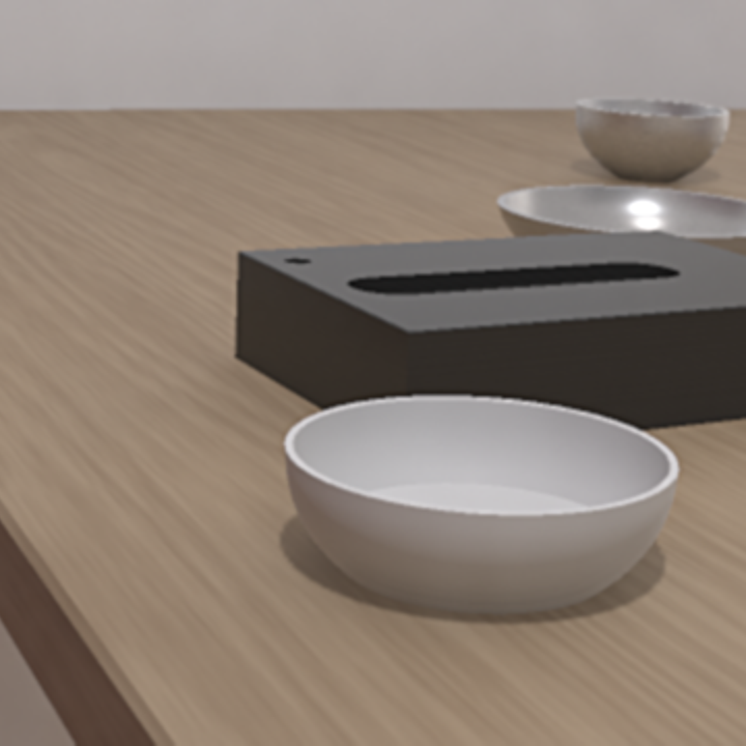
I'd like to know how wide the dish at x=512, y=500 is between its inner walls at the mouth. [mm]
84 mm
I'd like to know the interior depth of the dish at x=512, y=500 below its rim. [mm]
20 mm
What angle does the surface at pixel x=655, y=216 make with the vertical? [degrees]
38 degrees
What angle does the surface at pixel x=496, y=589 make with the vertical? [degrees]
34 degrees
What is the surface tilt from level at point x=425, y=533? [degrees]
82 degrees
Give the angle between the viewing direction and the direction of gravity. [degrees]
75 degrees
